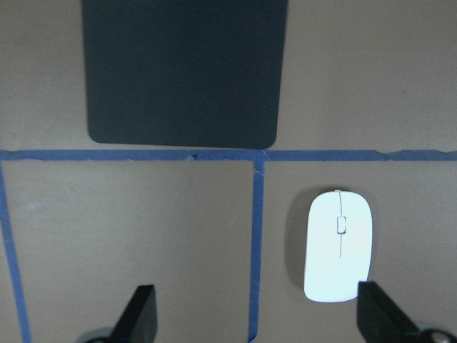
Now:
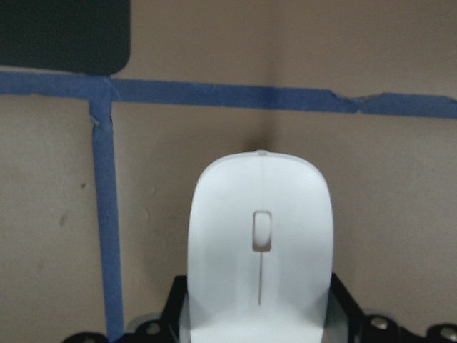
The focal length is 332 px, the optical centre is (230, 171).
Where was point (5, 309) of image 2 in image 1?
[195, 275]
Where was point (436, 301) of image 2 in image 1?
[440, 261]
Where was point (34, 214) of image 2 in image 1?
[219, 220]
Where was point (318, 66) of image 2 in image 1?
[369, 139]
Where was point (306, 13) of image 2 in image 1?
[362, 115]
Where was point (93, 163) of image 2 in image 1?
[253, 192]
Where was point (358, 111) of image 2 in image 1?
[390, 160]
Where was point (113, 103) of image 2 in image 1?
[265, 162]
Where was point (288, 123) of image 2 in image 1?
[354, 167]
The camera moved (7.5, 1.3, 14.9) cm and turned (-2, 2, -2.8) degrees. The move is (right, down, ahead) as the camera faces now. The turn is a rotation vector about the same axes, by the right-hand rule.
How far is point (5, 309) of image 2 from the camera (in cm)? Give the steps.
Same point in image 1: (195, 275)
Lens distortion: small
Corrected for the turn = (195, 275) rotated by (2, -2, 2.8) degrees = (179, 261)
Parallax in x = 179 - 5 = 174 px
Pixels from centre = 179 - 230 = -51 px
Depth = (focal length * move right - pixels from centre * move ahead) / parallax = (332 * 7.5 - (-51) * 14.9) / 174 = (2490 - (-759.9)) / 174 = 3249.9 / 174 = 18.7 cm
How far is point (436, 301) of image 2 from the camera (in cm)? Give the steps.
Same point in image 1: (440, 261)
Lens distortion: small
Corrected for the turn = (440, 261) rotated by (2, -2, 2.8) degrees = (418, 256)
Parallax in y = 256 - 301 = -45 px
Pixels from centre = 256 - 171 = 85 px
Depth = (focal length * move down - pixels from centre * move ahead) / parallax = (332 * 1.3 - 85 * 14.9) / (-45) = (431.6 - 1266.5) / (-45) = -834.9 / (-45) = 18.6 cm
